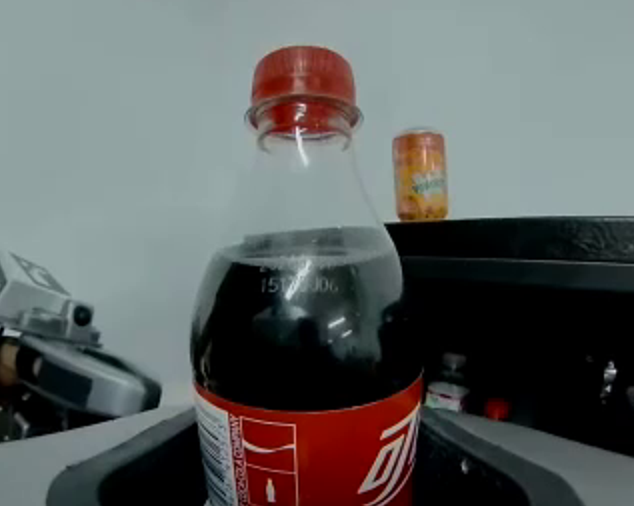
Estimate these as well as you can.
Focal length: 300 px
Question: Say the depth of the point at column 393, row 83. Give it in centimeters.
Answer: About 58.9 cm.

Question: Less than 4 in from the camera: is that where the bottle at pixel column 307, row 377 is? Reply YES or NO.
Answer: YES.

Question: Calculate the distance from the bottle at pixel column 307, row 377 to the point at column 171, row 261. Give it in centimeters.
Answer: About 84.0 cm.

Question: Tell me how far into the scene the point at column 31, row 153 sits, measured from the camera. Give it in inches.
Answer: About 21.1 in.

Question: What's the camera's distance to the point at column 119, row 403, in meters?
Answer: About 0.152 m.

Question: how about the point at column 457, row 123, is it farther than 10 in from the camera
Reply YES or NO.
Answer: YES.

